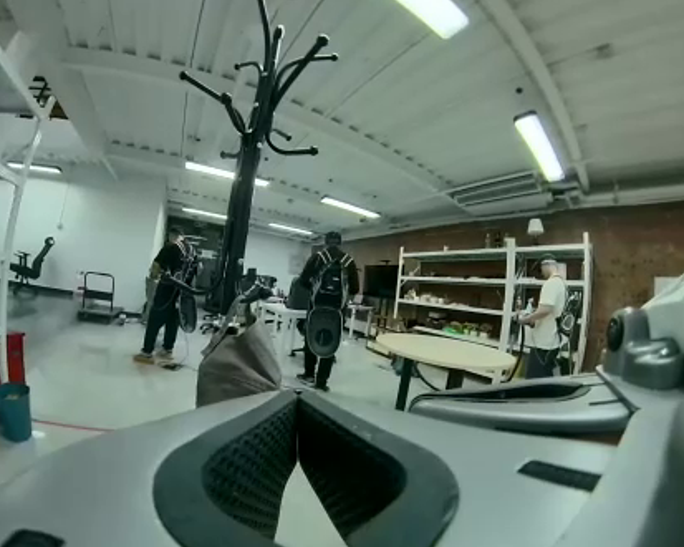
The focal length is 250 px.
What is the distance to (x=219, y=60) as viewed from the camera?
61.85 inches

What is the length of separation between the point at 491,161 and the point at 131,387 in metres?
4.609

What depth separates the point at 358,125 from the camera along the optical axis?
2567 mm

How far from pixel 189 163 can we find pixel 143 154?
3.863ft

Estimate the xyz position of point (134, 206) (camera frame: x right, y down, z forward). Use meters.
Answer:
(-3.516, -1.190, 3.297)

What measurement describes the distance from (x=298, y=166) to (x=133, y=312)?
12.387ft

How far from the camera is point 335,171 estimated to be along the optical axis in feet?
12.100

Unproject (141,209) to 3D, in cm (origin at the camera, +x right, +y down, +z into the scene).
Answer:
(-341.3, -113.2, 336.6)

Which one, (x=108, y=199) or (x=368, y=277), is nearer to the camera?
(x=108, y=199)

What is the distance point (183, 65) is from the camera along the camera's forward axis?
1.523m

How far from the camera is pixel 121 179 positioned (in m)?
3.131

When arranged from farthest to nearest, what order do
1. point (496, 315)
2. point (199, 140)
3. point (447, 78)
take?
point (496, 315) → point (199, 140) → point (447, 78)

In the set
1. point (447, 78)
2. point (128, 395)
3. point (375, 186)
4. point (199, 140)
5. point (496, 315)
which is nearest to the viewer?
point (128, 395)

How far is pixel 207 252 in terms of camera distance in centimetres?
444.1

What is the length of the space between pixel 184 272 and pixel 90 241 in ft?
8.812

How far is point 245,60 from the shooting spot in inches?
63.64

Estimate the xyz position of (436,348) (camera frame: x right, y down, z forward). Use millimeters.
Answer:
(668, 521, 1708)

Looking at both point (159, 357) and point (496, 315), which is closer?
point (159, 357)

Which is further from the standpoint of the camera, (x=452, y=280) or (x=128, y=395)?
(x=452, y=280)

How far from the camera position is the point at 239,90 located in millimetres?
1824

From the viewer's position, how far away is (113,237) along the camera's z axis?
10.219 feet

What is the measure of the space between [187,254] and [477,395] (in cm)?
278.0

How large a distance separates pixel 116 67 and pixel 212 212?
3335mm
